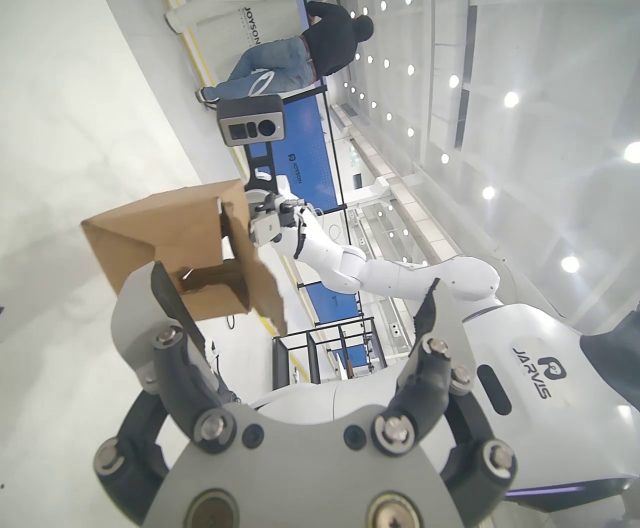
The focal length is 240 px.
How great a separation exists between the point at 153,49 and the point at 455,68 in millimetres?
3965

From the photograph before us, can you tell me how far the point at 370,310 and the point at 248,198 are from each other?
16.607 ft

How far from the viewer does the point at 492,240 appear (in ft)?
12.39

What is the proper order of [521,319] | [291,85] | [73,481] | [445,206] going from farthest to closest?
[445,206]
[291,85]
[521,319]
[73,481]

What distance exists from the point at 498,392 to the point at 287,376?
2.44 m

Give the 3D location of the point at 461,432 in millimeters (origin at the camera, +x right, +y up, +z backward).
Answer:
(46, -48, -67)

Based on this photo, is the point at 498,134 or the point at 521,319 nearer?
the point at 521,319

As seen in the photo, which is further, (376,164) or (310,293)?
(376,164)

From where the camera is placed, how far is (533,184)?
2883 mm

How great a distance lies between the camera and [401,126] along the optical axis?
16.857ft

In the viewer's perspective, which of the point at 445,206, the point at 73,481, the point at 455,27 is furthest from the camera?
the point at 445,206

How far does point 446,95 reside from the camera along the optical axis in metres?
3.63

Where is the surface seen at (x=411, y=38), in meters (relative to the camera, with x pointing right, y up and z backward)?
(1.802, 3.917, -3.795)

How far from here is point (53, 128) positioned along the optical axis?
231 millimetres

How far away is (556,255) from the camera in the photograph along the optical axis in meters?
2.88

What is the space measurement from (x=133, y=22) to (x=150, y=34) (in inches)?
8.26

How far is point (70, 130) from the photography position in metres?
0.25

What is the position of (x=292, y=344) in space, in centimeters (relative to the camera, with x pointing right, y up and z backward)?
(-16.6, -93.1, -292.1)

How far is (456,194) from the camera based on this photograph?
419.9 cm

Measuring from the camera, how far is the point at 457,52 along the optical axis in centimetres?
315.0

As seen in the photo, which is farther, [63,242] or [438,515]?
[63,242]

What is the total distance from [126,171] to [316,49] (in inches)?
92.35

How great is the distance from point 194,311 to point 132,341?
0.292ft
